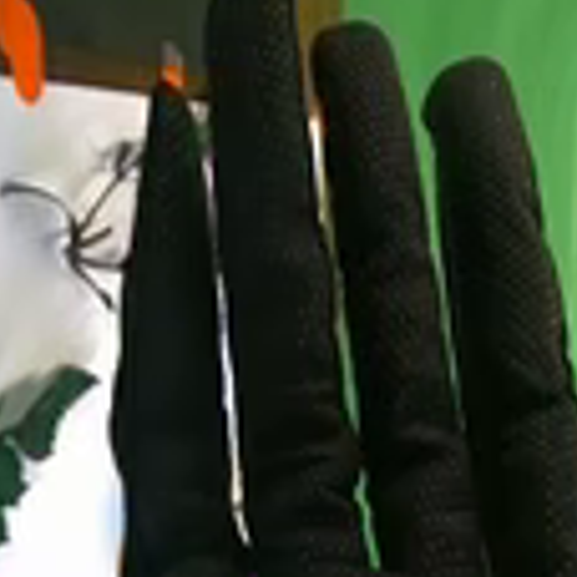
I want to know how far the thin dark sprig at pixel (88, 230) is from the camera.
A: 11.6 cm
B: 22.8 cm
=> B: 22.8 cm
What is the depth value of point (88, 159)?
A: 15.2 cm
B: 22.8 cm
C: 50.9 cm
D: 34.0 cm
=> B: 22.8 cm
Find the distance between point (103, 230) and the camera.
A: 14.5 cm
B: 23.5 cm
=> B: 23.5 cm
